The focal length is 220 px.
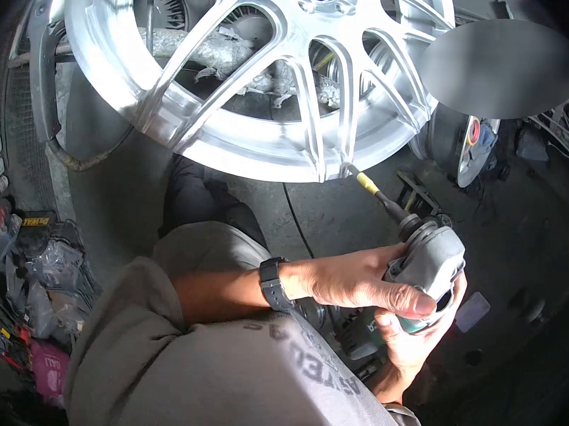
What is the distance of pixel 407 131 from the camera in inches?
12.13

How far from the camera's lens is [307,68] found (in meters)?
0.207

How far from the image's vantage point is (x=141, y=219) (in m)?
0.448

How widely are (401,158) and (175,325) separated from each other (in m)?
2.059

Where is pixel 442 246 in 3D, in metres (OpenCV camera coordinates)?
(0.130, 0.027, 0.143)

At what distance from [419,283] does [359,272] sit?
0.058 m

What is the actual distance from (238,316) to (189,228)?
0.958 feet

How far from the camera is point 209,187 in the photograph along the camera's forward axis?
0.622 meters

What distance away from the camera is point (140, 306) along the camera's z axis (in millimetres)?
197

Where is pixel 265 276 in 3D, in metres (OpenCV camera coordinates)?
(-0.021, 0.069, 0.230)

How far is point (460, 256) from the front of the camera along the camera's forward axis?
0.143m

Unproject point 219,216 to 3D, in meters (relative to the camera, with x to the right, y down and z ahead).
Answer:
(-0.170, 0.008, 0.552)

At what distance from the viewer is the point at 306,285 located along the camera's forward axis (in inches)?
8.55

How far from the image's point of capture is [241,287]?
23.0cm

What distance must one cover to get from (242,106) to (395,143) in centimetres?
85.6

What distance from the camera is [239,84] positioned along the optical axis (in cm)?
18.2
